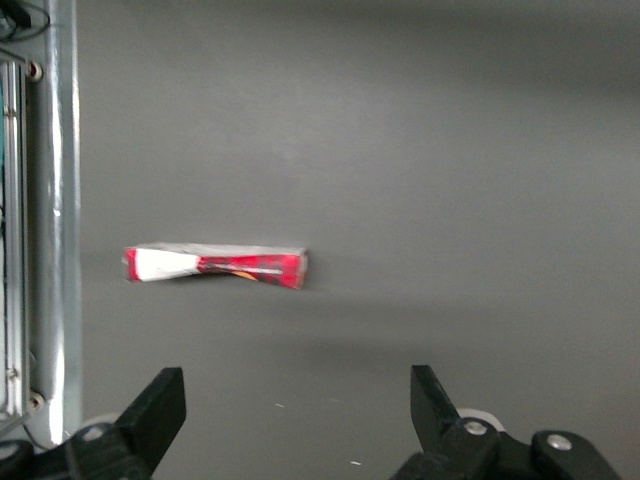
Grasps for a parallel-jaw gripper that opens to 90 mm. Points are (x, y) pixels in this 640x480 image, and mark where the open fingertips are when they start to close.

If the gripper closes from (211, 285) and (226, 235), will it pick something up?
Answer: Yes

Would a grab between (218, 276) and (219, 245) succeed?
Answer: Yes

